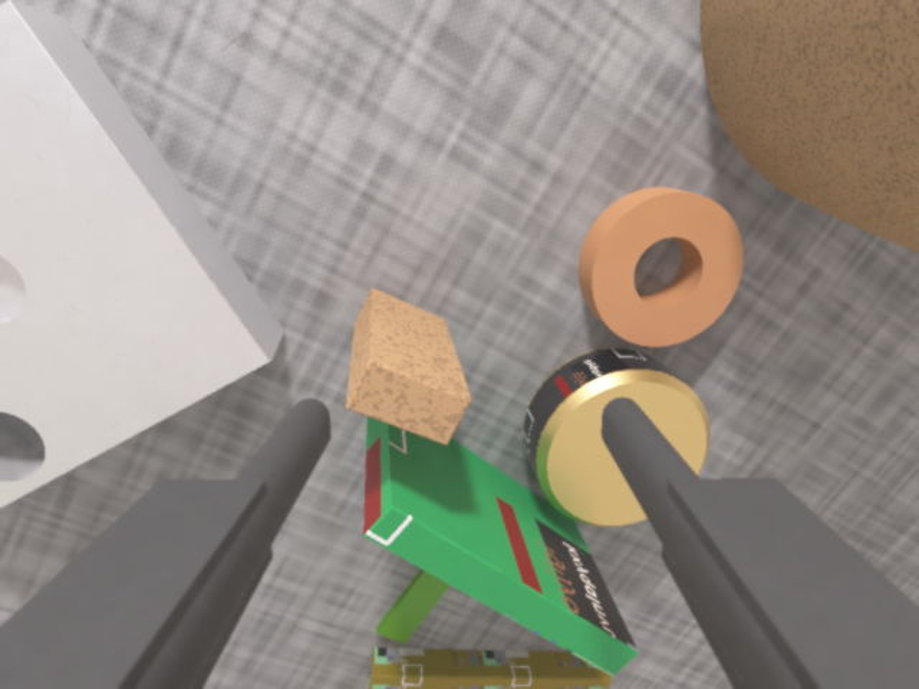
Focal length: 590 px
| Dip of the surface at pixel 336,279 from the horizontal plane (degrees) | 0 degrees |
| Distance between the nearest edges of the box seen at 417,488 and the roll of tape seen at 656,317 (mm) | 92 millimeters |
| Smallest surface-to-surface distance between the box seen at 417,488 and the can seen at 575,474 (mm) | 10 millimeters |
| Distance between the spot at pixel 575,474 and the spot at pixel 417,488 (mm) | 84 millimeters |
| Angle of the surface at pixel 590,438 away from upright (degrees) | 90 degrees |
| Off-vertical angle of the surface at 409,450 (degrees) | 0 degrees |
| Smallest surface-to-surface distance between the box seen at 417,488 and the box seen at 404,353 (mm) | 27 millimeters |
